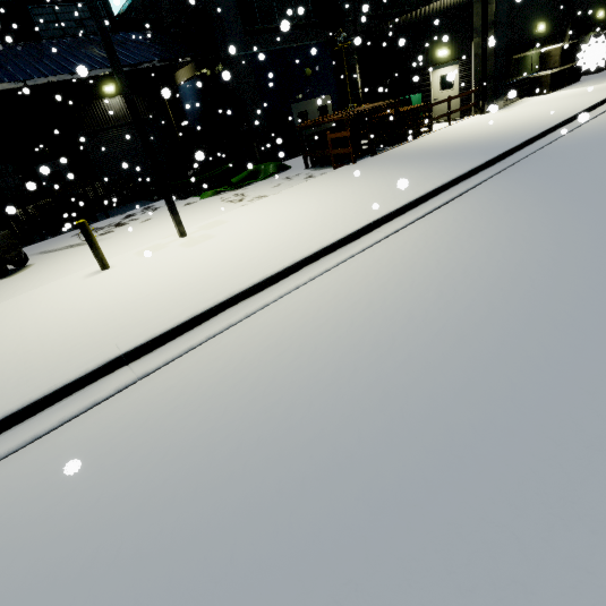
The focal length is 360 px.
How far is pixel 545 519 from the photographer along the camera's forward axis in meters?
2.26

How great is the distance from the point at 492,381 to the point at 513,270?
2.25m

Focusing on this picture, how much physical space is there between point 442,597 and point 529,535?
66cm

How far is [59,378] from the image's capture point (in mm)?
4426

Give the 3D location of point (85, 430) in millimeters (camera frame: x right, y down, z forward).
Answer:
(-2389, 1404, 3931)

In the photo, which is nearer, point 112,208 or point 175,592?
point 175,592

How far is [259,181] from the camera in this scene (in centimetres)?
1564

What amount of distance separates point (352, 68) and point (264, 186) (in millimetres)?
11000

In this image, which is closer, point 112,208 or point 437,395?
point 437,395

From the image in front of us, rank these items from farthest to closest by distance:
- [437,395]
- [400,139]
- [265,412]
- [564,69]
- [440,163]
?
[564,69] > [400,139] > [440,163] > [265,412] > [437,395]

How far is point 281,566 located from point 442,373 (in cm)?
215

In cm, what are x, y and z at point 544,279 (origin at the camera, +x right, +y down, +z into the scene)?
(299, -30, 455)

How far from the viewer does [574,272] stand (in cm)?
453

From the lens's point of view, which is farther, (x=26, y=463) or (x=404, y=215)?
(x=404, y=215)

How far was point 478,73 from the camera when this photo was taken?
54.7 ft

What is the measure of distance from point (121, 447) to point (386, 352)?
2892 mm

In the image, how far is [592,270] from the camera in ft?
14.7

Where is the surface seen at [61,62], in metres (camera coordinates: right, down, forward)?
(-10.31, -10.26, 15.29)

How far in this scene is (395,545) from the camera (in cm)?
230

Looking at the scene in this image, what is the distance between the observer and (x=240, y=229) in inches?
349

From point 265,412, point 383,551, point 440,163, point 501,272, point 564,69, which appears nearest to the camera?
point 383,551

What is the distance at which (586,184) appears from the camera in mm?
7085

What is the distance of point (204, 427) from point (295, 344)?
1.45 m
